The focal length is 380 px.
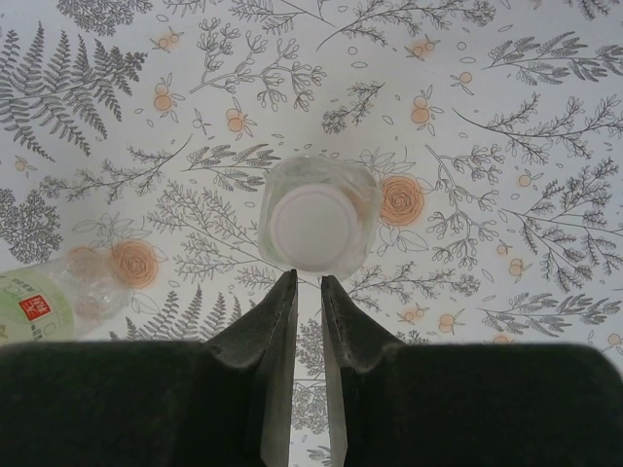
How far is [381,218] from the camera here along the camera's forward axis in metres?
0.297

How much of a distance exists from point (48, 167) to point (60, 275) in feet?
0.344

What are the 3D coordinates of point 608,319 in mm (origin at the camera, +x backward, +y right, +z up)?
(-302, 235, -70)

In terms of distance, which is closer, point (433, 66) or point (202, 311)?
point (433, 66)

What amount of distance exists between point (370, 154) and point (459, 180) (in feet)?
0.234

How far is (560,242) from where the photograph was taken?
0.295m

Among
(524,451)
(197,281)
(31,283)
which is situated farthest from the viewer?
(197,281)

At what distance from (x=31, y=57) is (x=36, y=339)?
217 millimetres

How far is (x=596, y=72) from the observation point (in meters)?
0.279

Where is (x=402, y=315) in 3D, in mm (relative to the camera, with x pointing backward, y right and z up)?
(-306, 71, -67)

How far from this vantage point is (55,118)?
29.4 centimetres

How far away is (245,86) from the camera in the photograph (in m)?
0.287

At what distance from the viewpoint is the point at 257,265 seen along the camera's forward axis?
30.4cm

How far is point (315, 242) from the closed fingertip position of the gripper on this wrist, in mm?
41

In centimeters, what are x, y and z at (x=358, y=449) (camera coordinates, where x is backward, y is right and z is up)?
(-6.1, 0.7, -3.5)

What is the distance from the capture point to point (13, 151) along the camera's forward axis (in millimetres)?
298

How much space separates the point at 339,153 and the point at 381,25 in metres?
0.097

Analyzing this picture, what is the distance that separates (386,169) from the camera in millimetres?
292

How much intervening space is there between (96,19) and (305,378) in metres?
0.322

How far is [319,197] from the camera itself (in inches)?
7.45

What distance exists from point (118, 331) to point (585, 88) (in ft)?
1.346

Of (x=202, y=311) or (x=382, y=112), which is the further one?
(x=202, y=311)

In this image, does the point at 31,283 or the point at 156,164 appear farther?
the point at 156,164

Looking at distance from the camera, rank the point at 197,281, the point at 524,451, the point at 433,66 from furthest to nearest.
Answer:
the point at 197,281, the point at 433,66, the point at 524,451

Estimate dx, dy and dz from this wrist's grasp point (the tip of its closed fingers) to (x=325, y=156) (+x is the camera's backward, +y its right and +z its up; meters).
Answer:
(-0.142, 0.011, 0.077)

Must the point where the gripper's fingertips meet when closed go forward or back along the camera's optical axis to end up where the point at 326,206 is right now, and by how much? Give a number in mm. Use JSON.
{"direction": "forward", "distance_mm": 40}

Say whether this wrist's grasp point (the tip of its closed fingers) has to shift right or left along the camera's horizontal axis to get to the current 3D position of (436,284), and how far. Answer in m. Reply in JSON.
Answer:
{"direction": "right", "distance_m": 0.099}
